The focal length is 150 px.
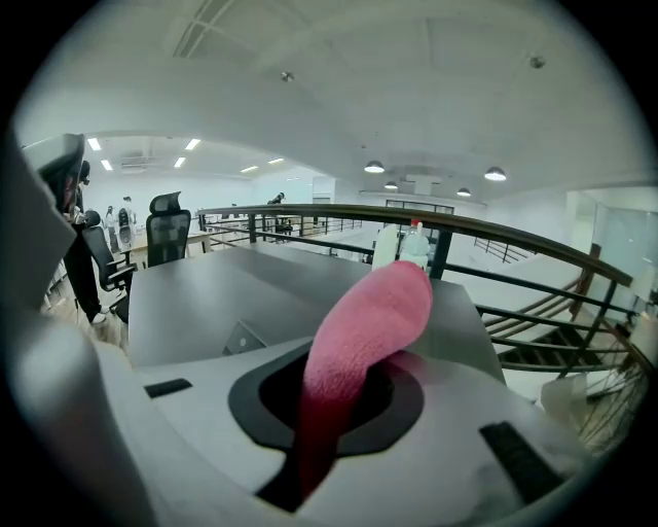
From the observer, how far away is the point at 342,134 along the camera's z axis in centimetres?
362.8

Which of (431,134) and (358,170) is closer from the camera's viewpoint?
(431,134)

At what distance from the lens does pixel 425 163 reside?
447.4 centimetres

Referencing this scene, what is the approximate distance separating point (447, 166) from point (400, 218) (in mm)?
6083

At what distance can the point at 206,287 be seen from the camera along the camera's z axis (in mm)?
423

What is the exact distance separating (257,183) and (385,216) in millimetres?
8126

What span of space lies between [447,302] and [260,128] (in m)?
3.592

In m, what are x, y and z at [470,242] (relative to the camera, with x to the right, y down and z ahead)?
(6.030, -0.797, 5.348)

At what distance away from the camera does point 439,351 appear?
0.246 metres

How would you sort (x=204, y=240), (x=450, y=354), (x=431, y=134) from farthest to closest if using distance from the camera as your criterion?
(x=431, y=134)
(x=204, y=240)
(x=450, y=354)

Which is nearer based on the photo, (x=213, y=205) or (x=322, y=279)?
(x=322, y=279)

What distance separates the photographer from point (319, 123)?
3009 mm

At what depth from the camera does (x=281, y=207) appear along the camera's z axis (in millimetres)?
1026

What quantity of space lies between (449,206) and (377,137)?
4.203 meters

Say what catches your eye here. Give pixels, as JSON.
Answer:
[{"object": "cloth", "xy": [363, 335]}]

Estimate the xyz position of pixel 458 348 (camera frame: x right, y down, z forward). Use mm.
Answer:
(267, 184, 245)

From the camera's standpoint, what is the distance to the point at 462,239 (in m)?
5.470

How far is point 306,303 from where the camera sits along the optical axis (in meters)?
0.402
